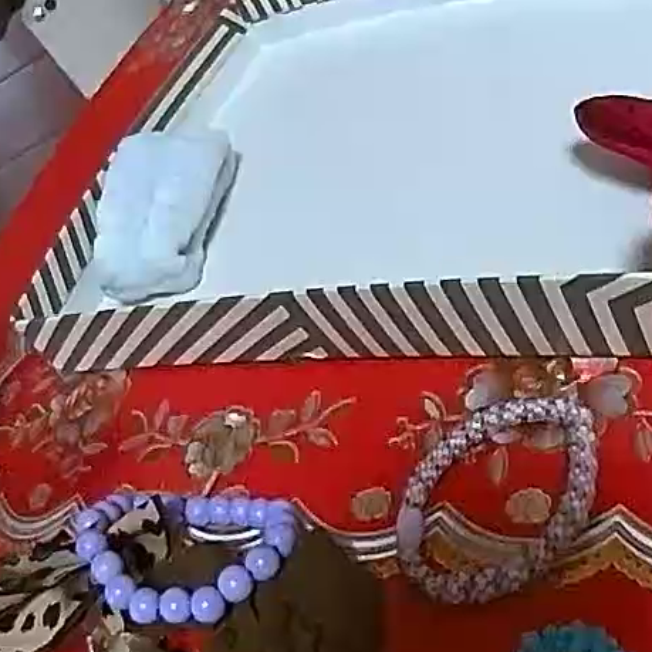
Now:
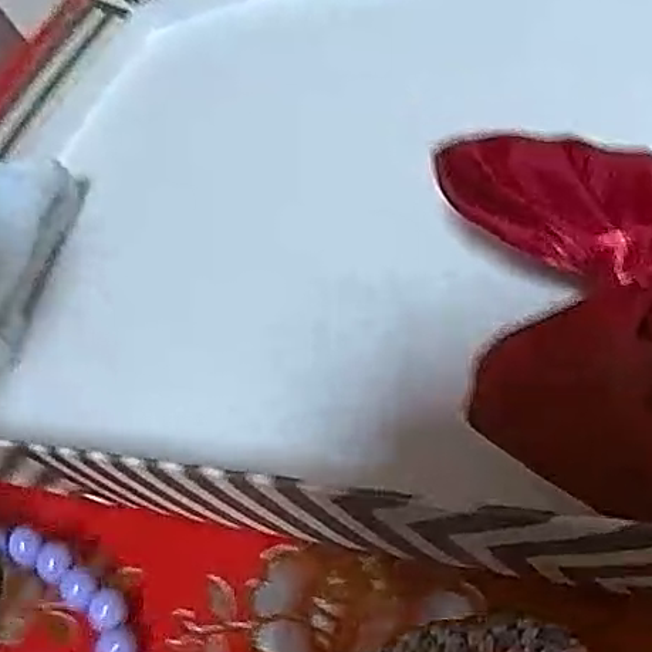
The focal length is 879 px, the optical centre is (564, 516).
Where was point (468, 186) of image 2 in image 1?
[600, 126]
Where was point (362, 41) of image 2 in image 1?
[472, 50]
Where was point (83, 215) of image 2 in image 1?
[239, 178]
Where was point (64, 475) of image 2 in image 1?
[306, 320]
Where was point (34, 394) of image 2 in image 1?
hidden
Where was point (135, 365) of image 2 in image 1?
[327, 269]
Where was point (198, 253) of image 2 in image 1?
[366, 194]
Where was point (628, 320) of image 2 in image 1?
out of view
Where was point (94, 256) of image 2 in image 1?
[262, 204]
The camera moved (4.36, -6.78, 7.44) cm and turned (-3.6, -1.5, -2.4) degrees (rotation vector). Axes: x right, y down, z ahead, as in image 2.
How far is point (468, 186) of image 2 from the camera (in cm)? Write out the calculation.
Same point in image 1: (600, 126)
Lens distortion: too large to triangulate
Depth: about 17.0 cm
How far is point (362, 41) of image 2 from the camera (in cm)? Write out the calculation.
Same point in image 1: (472, 50)
Lens distortion: too large to triangulate
Depth: about 25.1 cm
